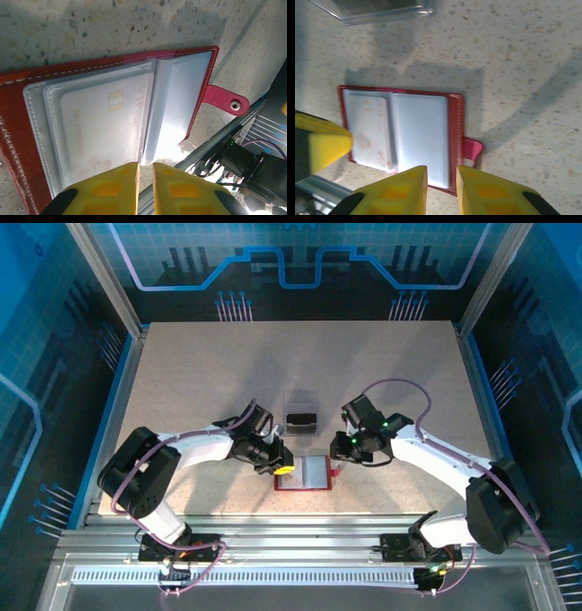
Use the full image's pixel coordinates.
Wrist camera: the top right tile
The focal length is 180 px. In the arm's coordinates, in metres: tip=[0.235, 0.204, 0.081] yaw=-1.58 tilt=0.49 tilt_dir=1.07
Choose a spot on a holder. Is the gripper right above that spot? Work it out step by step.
Holder: pixel (420, 134)
Going straight down, the gripper lands at: (475, 131)
Gap right in the image ≈ -0.051 m
Gap up in the image ≈ -0.007 m
Image right, in the arm's axes = (cos(yaw), sin(yaw)) = (cos(-1.58), sin(-1.58)) = (-0.009, -1.000)
Image up, in the arm's axes = (-sin(yaw), cos(yaw)) = (1.000, -0.009)
Move = gap right × image right + gap up × image up = -0.051 × (-0.009, -1.000) + (-0.007) × (1.000, -0.009) = (-0.007, 0.051) m
New position = tip + move = (0.235, 0.204) + (-0.007, 0.051) = (0.228, 0.255) m
Distance to move = √((-0.007)² + 0.051²) = 0.051 m
Lined up (within 0.02 m)? 0.051 ≥ 0.02, so no
